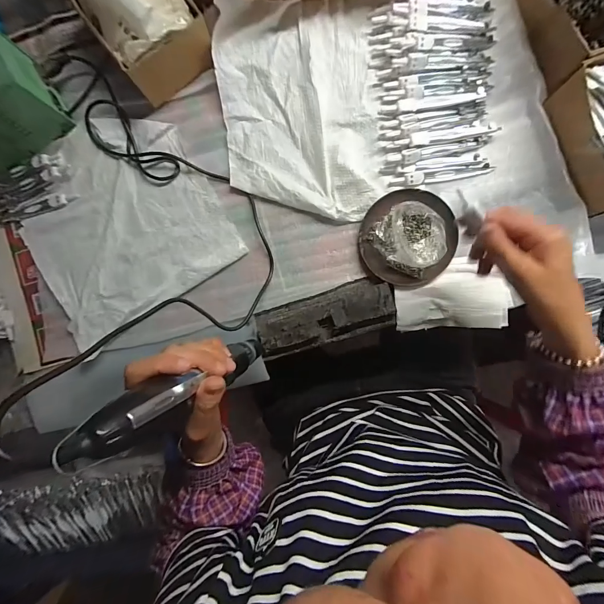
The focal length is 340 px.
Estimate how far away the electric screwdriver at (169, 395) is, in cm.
28.6
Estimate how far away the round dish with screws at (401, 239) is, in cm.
41.6
